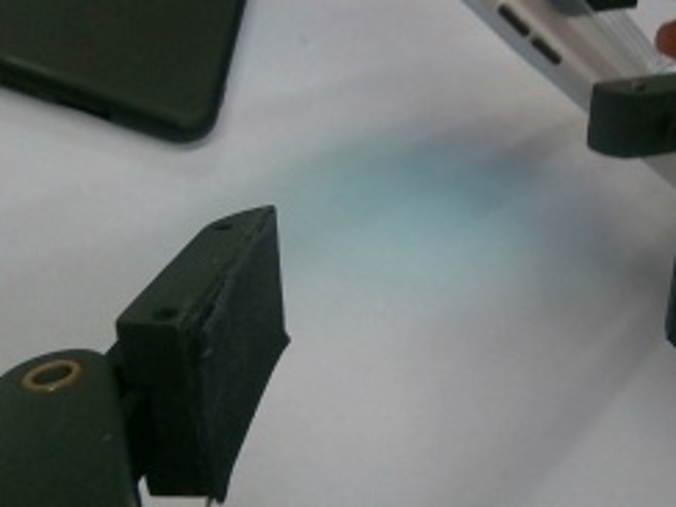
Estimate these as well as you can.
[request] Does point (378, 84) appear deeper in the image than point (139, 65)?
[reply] yes
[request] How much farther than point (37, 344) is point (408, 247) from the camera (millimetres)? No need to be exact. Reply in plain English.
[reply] by 62 mm
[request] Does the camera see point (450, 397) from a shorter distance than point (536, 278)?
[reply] yes
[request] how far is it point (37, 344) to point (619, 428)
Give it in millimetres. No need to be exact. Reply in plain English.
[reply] Close to 209 mm.
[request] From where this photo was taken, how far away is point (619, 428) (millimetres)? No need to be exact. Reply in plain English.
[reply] Estimated at 235 mm.
